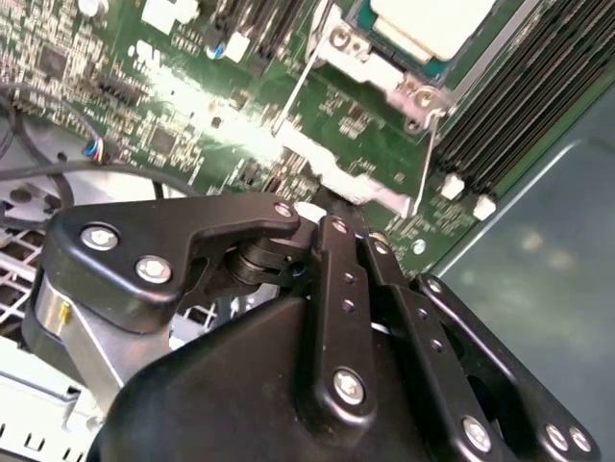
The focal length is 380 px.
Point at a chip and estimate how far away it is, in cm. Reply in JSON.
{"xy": [52, 62], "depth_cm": 17.5}
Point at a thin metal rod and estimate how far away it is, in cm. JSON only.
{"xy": [436, 119], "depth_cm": 17.8}
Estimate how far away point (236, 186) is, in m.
0.200
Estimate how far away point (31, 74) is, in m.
0.179
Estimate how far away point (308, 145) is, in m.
0.189
